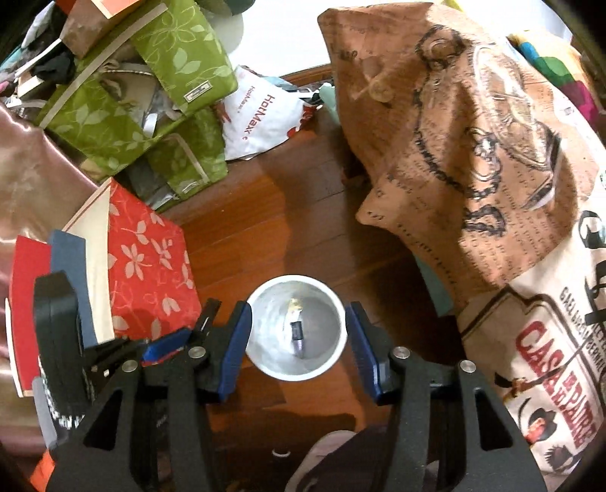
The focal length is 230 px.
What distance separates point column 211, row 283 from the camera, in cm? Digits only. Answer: 63.4
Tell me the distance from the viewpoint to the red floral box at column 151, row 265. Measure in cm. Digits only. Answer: 45.8
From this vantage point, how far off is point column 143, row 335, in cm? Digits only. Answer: 34.1
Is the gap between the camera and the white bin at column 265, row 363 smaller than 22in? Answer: Yes.
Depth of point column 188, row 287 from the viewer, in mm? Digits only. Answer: 591
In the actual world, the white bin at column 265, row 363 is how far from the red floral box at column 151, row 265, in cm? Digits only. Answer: 33.0
